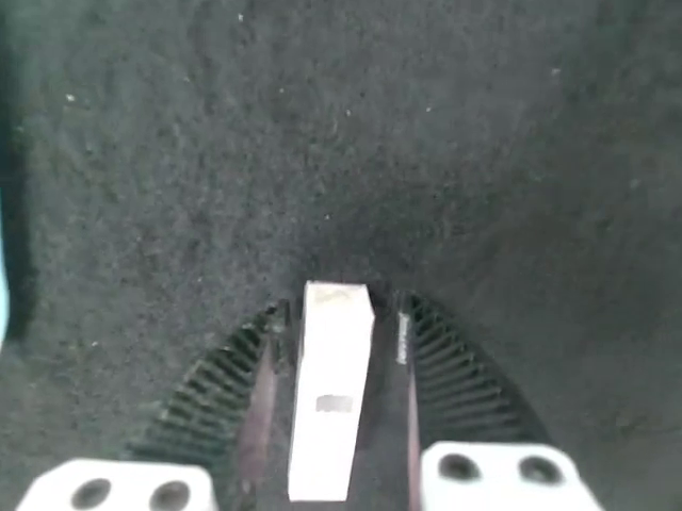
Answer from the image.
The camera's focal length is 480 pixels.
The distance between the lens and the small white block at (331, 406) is 12.6 cm.
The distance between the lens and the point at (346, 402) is 12.5 cm.
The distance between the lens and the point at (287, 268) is 12.2 cm.
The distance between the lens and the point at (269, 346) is 11.3 cm.
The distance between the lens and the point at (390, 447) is 14.5 cm.
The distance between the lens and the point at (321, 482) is 13.7 cm.
